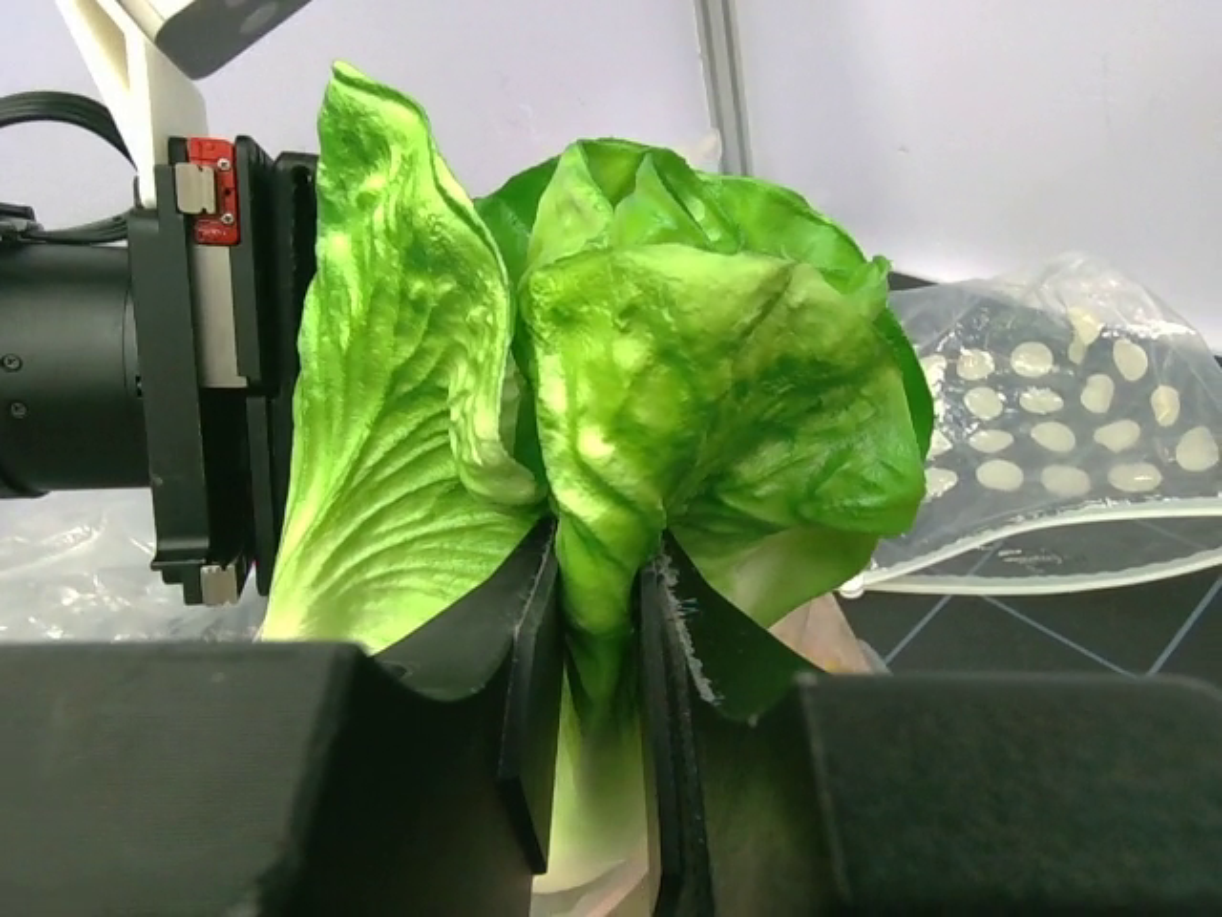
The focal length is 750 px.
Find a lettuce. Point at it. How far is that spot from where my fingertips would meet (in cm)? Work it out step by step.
Where the fingertips would meet: at (599, 548), depth: about 14.9 cm
Lettuce: at (711, 383), depth: about 10.2 cm
Forward = object depth - fingertip depth = 10.2 - 14.9 = -4.7 cm
Right of the fingertips: about 1.6 cm
Down from the fingertips: about -2.8 cm
Distance = sqrt(forward^2 + right^2 + down^2) = sqrt((-4.7)^2 + 1.6^2 + (-2.8)^2) = 5.7 cm
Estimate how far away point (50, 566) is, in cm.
44.7
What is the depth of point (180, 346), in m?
0.144
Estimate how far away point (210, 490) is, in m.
0.153
